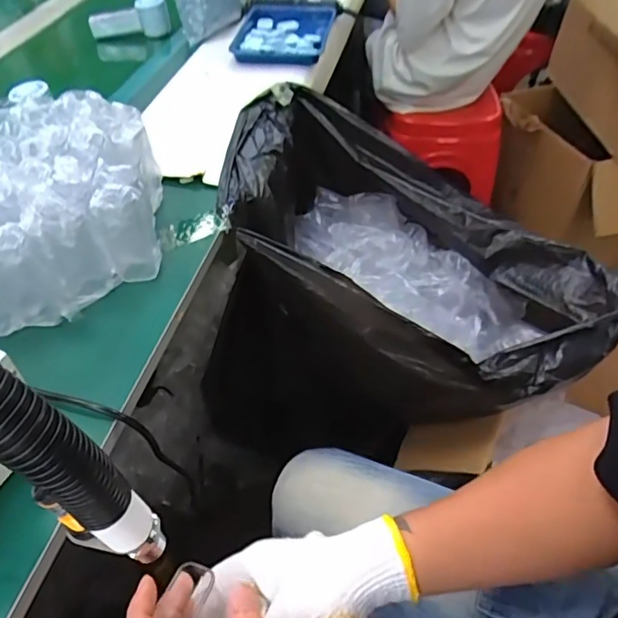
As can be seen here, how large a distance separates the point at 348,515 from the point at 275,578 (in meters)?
0.187

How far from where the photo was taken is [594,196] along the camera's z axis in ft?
4.394

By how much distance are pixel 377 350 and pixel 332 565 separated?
12.64 inches

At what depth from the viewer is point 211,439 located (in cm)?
113.1

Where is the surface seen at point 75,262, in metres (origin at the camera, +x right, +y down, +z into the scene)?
(-0.239, -0.048, 0.515)

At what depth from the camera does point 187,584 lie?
0.362 metres

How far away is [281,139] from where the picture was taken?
0.748 metres

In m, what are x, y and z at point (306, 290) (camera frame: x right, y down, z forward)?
(-0.003, -0.023, 0.653)

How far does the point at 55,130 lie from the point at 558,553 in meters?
0.630

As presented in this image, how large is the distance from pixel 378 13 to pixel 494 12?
0.372 metres

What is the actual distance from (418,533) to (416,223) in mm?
577

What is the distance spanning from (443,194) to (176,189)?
41.6 centimetres

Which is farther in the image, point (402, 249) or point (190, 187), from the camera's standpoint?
point (402, 249)

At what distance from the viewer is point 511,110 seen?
1502 millimetres

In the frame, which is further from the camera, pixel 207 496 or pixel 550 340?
pixel 207 496

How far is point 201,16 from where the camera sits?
97.0 centimetres

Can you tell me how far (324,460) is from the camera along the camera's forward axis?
630 millimetres

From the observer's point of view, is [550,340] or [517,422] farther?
[517,422]

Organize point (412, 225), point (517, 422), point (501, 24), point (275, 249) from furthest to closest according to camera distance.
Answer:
point (501, 24)
point (517, 422)
point (412, 225)
point (275, 249)

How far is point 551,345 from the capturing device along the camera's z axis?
0.701 meters

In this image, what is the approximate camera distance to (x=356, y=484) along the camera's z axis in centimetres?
58.3

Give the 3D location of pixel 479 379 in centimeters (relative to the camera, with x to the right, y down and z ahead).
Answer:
(22.0, 9.2, 68.8)

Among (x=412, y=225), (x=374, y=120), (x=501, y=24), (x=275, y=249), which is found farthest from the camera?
(x=374, y=120)
